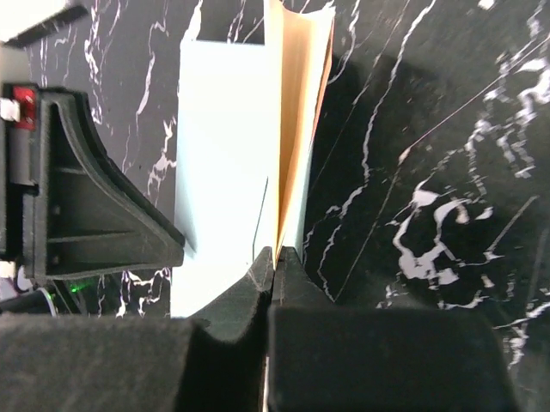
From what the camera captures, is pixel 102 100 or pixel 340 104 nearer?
pixel 340 104

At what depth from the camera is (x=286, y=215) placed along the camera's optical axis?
0.394 feet

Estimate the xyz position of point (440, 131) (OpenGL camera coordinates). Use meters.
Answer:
(0.065, 0.029, -0.143)

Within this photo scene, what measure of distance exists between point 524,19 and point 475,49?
0.017 m

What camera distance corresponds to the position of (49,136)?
0.626 ft

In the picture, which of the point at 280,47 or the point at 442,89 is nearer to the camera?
the point at 280,47

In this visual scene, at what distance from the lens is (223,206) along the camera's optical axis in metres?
0.238

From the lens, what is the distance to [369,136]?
0.163 m

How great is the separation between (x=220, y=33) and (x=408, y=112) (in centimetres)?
12.5

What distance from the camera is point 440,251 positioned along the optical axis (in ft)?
0.490

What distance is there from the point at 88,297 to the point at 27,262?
9.18 inches

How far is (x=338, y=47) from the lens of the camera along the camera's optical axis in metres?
0.168

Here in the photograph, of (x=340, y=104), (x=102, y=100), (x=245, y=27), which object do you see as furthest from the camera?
(x=102, y=100)

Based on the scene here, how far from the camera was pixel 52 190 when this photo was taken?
0.663 ft

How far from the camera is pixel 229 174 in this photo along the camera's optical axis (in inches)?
9.01

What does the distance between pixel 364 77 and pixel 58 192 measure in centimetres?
16.9

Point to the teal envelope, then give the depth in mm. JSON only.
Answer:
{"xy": [219, 172], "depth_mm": 235}

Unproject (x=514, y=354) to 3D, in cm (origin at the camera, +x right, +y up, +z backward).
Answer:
(9.2, -5.7, -13.6)
